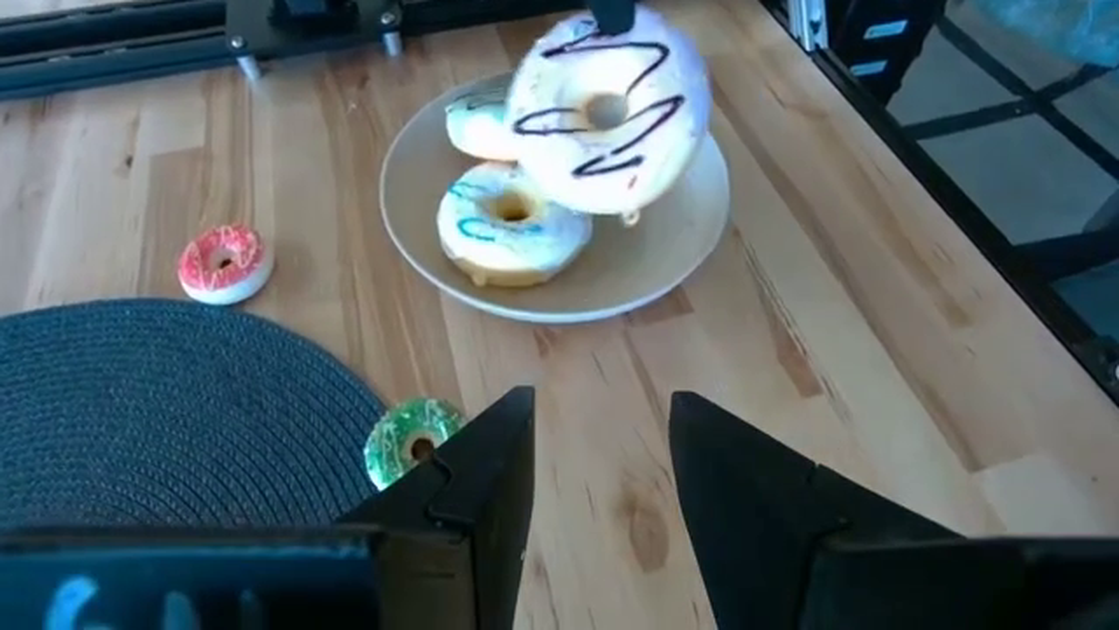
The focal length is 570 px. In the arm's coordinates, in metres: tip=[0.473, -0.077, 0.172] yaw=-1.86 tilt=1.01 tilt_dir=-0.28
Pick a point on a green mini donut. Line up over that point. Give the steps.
Green mini donut: at (417, 426)
Where the gripper would land: (598, 599)
Error right in the picture ~ -0.079 m
Error up in the picture ~ 0.067 m
Picture right, in the arm's axes = (cos(yaw), sin(yaw)) = (cos(-1.86), sin(-1.86)) = (-0.285, -0.958)
Picture up, in the arm's axes = (-sin(yaw), cos(yaw)) = (0.958, -0.285)
Move = error right * picture right + error up * picture up = -0.079 * (-0.285, -0.958) + 0.067 * (0.958, -0.285) = (0.087, 0.057) m
Target = tip + move = (0.473, -0.077) + (0.087, 0.057) = (0.560, -0.020) m
Distance to move = sqrt(0.087**2 + 0.057**2) = 0.104 m
Lined up before moving (within 0.02 m)? 0.104 >= 0.02, so no
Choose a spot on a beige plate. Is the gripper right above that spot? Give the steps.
Beige plate: at (639, 259)
Where the gripper would land: (598, 599)
Error right in the picture ~ 0.029 m
Error up in the picture ~ 0.170 m
Picture right, in the arm's axes = (cos(yaw), sin(yaw)) = (cos(-1.86), sin(-1.86)) = (-0.285, -0.958)
Picture up, in the arm's axes = (-sin(yaw), cos(yaw)) = (0.958, -0.285)
Move = error right * picture right + error up * picture up = 0.029 * (-0.285, -0.958) + 0.170 * (0.958, -0.285) = (0.155, -0.076) m
Target = tip + move = (0.473, -0.077) + (0.155, -0.076) = (0.628, -0.153) m
Distance to move = sqrt(0.155**2 + (-0.076)**2) = 0.173 m
Lined up (within 0.02 m)? 0.173 >= 0.02, so no
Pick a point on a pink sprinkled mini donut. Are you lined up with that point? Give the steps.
Pink sprinkled mini donut: at (228, 261)
Where the gripper would land: (598, 599)
Error right in the picture ~ -0.203 m
Error up in the picture ~ 0.169 m
Picture right, in the arm's axes = (cos(yaw), sin(yaw)) = (cos(-1.86), sin(-1.86)) = (-0.285, -0.958)
Picture up, in the arm's axes = (-sin(yaw), cos(yaw)) = (0.958, -0.285)
Move = error right * picture right + error up * picture up = -0.203 * (-0.285, -0.958) + 0.169 * (0.958, -0.285) = (0.220, 0.146) m
Target = tip + move = (0.473, -0.077) + (0.220, 0.146) = (0.693, 0.069) m
Distance to move = sqrt(0.220**2 + 0.146**2) = 0.264 m
Lined up (within 0.02 m)? 0.264 >= 0.02, so no
